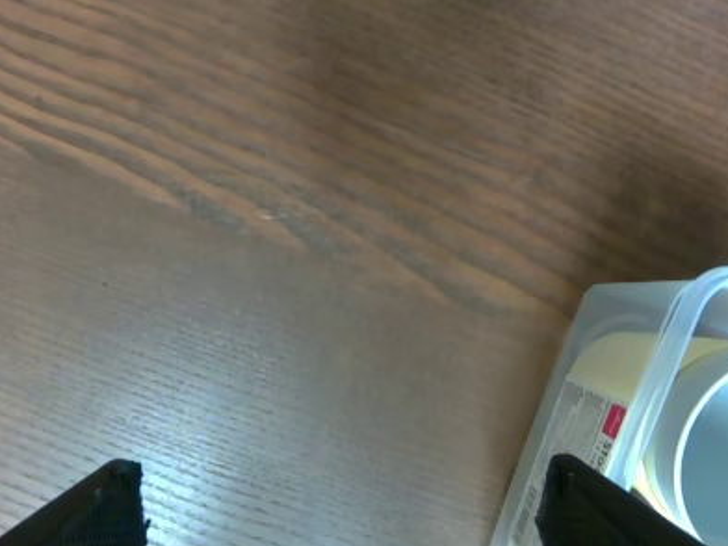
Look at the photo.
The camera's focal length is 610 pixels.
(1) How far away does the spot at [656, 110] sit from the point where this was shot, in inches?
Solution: 12.3 inches.
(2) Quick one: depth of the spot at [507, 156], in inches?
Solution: 11.9 inches.
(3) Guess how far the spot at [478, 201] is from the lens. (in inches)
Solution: 11.8 inches.
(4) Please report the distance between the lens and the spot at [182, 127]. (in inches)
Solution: 11.1 inches.
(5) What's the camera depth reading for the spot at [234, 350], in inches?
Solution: 11.3 inches.
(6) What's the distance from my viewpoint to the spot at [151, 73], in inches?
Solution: 11.0 inches.
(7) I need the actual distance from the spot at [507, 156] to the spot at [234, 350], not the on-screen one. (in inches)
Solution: 6.4 inches.
